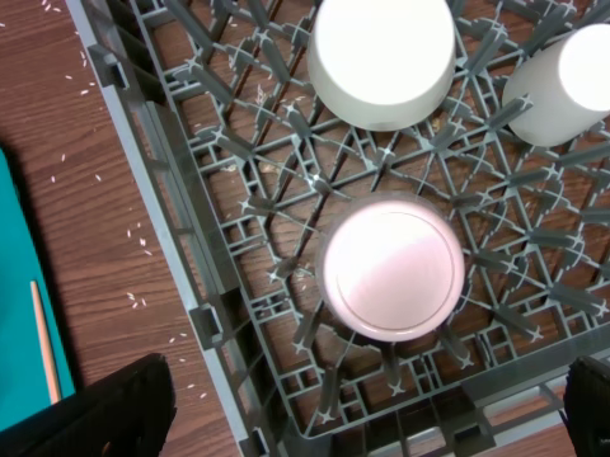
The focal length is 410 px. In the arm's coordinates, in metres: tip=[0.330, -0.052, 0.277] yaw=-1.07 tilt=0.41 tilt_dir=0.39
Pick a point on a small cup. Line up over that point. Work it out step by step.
Small cup: pixel (389, 265)
Spot straight below the gripper: (355, 271)
Offset right in the image ≈ 0.023 m
Offset up in the image ≈ 0.003 m
Image right, in the arm's axes = (cos(yaw), sin(yaw)) = (cos(-1.07), sin(-1.07)) = (0.480, -0.877)
Image up, in the arm's axes = (-sin(yaw), cos(yaw)) = (0.877, 0.480)
Move = offset right * image right + offset up * image up = 0.023 * (0.480, -0.877) + 0.003 * (0.877, 0.480) = (0.014, -0.019) m
Target = tip + move = (0.330, -0.052) + (0.014, -0.019) = (0.344, -0.071) m
Length of the move = sqrt(0.014^2 + (-0.019)^2) = 0.024 m
Lined up before the move (within 0.02 m)? 0.024 >= 0.02, so no
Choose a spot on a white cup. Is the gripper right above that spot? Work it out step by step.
White cup: pixel (578, 78)
Spot straight below the gripper: (355, 271)
Offset right in the image ≈ 0.141 m
Offset up in the image ≈ 0.127 m
Image right, in the arm's axes = (cos(yaw), sin(yaw)) = (cos(-1.07), sin(-1.07)) = (0.480, -0.877)
Image up, in the arm's axes = (-sin(yaw), cos(yaw)) = (0.877, 0.480)
Move = offset right * image right + offset up * image up = 0.141 * (0.480, -0.877) + 0.127 * (0.877, 0.480) = (0.179, -0.063) m
Target = tip + move = (0.330, -0.052) + (0.179, -0.063) = (0.509, -0.115) m
Length of the move = sqrt(0.179^2 + (-0.063)^2) = 0.190 m
Lined up (within 0.02 m)? 0.190 >= 0.02, so no
